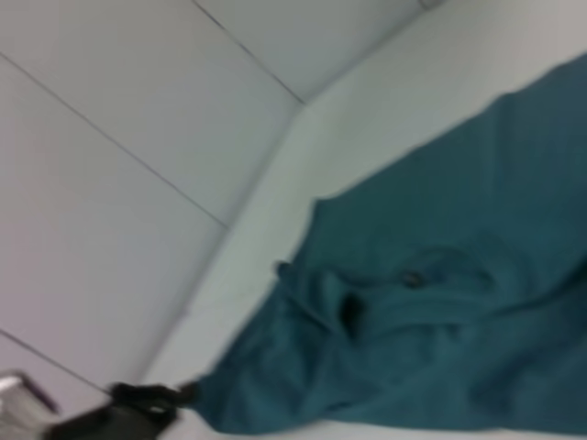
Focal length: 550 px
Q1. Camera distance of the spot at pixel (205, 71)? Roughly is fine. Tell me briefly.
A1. The camera is separated from the spot at pixel (205, 71) by 48 inches.

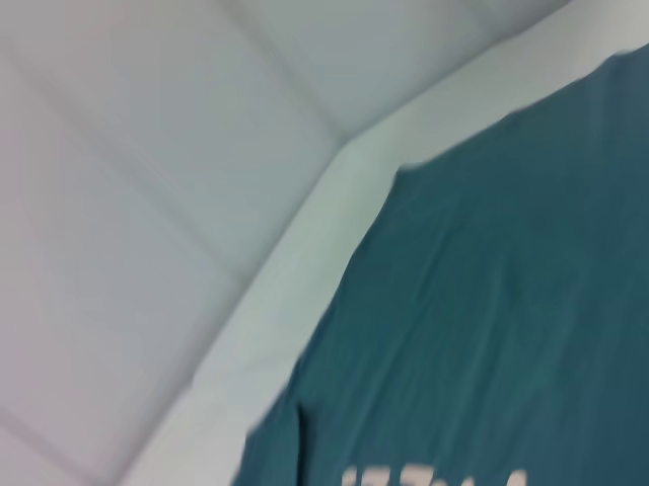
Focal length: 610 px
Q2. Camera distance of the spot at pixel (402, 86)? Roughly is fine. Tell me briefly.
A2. The camera is separated from the spot at pixel (402, 86) by 45 inches.

